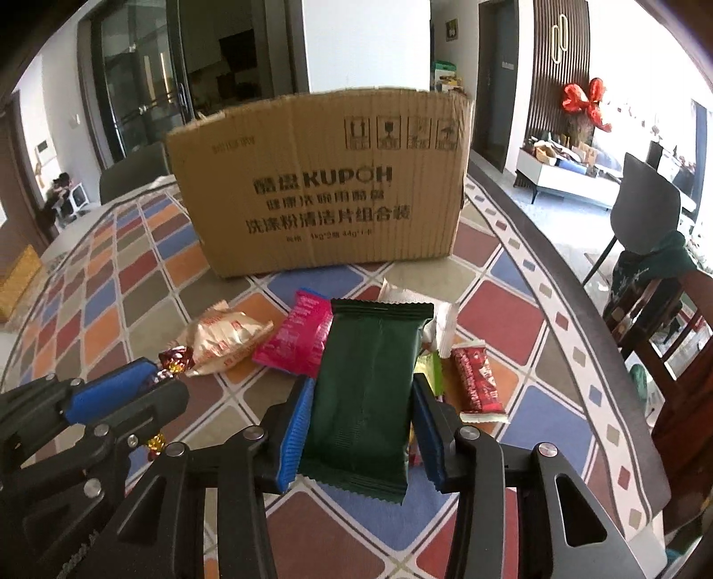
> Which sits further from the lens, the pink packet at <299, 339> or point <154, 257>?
Point <154, 257>
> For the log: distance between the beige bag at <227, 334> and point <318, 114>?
15.7 cm
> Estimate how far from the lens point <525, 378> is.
16.8 cm
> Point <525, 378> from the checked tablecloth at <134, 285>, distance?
42.5 cm
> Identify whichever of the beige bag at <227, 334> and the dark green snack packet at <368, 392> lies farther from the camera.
The beige bag
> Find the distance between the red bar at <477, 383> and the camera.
15.1 cm
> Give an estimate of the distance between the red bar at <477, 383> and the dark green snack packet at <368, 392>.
8.2 cm
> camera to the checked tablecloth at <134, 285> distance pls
26.2 cm
